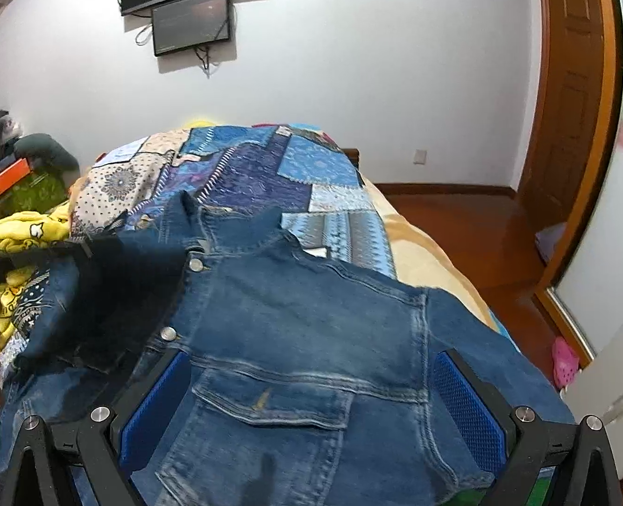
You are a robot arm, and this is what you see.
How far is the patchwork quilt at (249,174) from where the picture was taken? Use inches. The camera is 23.2 inches from the patchwork quilt at (249,174).
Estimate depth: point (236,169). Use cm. Roughly 58.4 centimetres from the viewpoint.
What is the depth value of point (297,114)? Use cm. Looks like 139.3 centimetres.
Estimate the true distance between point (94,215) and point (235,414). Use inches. About 23.9 inches.
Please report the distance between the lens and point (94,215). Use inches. About 21.1 inches from the camera.
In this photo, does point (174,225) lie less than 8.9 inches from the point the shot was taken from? No.
